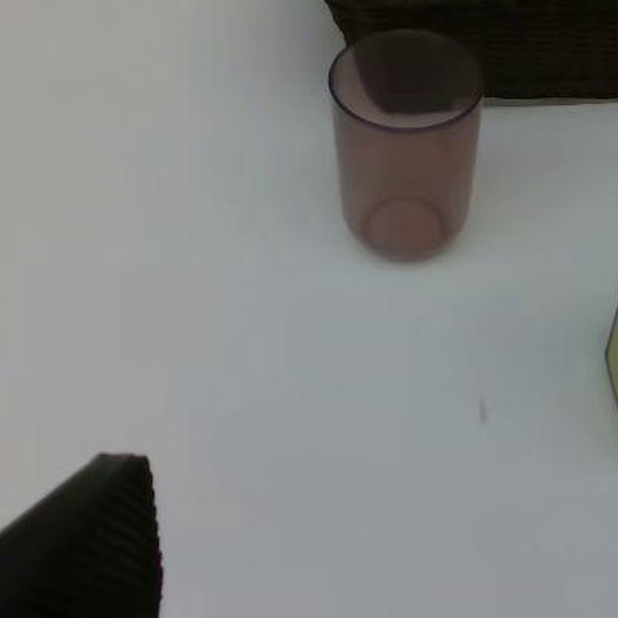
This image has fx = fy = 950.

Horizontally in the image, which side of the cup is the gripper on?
right

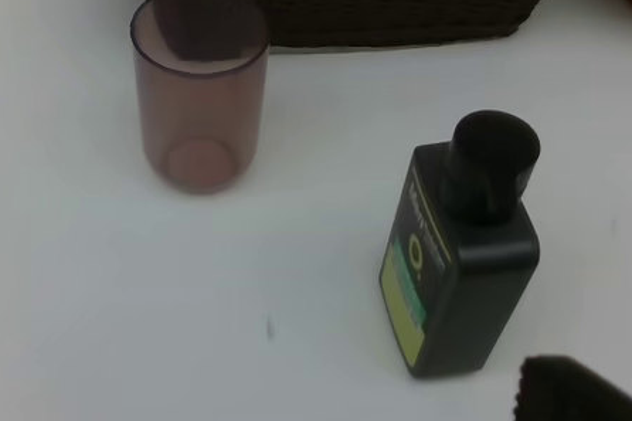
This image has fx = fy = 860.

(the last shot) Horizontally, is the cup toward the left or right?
left

